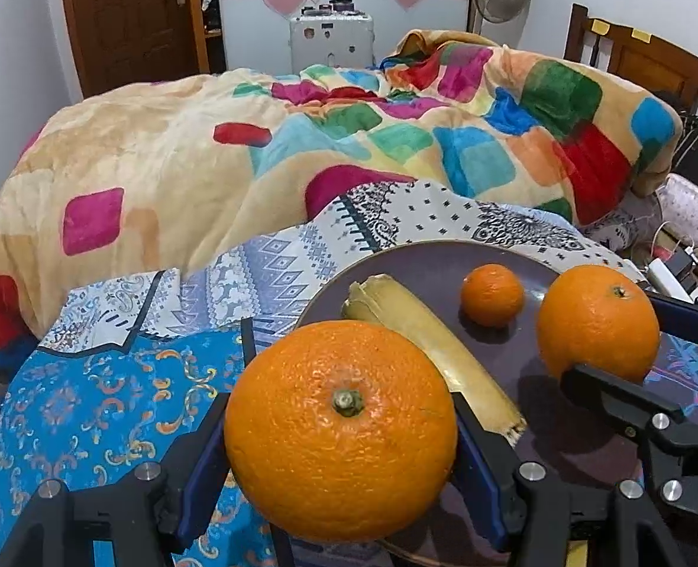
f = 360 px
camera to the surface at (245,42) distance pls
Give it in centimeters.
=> Roughly 146.1 centimetres
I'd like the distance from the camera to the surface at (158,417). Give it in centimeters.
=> Roughly 16.1 centimetres
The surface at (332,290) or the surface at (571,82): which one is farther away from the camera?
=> The surface at (571,82)
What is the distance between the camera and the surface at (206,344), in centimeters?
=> Roughly 19.5 centimetres
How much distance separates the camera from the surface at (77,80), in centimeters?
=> Roughly 161.1 centimetres
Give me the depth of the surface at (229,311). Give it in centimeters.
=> Roughly 29.9 centimetres
